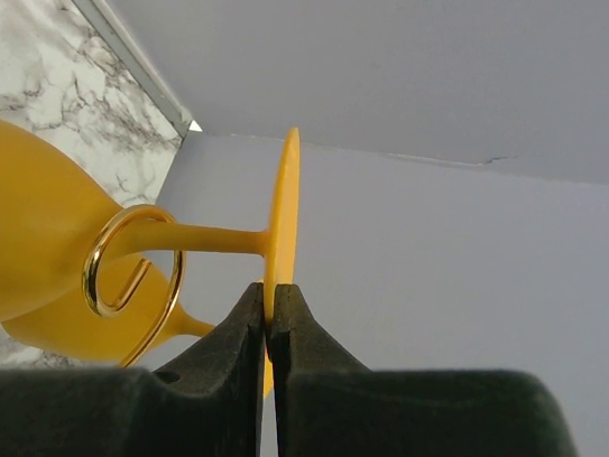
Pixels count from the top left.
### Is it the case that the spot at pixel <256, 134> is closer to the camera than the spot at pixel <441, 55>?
No.

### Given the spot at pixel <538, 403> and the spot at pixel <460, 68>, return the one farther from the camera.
The more distant is the spot at pixel <460, 68>.

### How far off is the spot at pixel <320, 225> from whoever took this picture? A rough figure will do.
Maybe 22 inches.

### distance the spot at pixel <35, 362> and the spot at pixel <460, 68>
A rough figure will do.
Approximately 20 inches.

